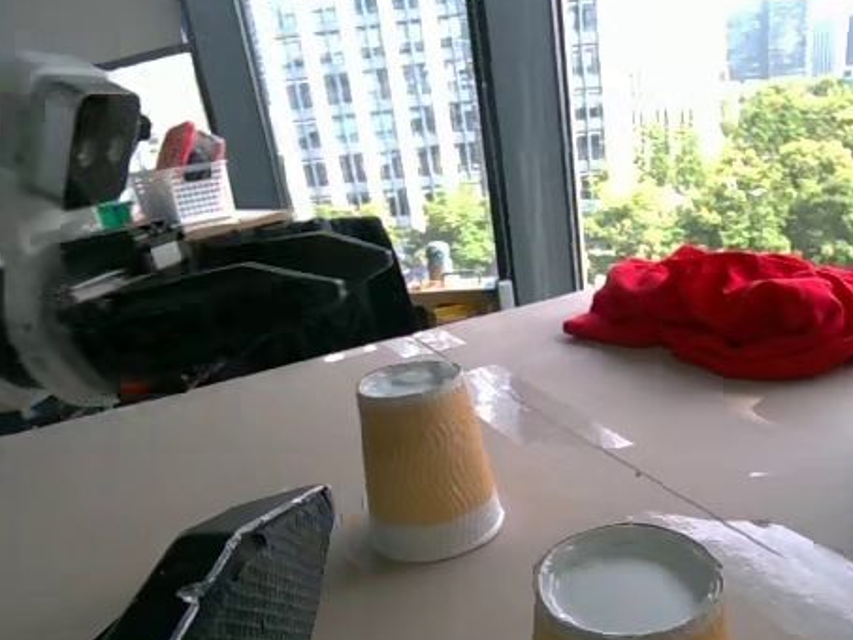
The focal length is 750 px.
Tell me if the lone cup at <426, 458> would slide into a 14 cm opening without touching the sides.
yes
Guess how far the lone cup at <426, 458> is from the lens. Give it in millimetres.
Looks like 355 mm.
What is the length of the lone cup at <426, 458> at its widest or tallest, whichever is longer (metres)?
It measures roughly 0.102 m.
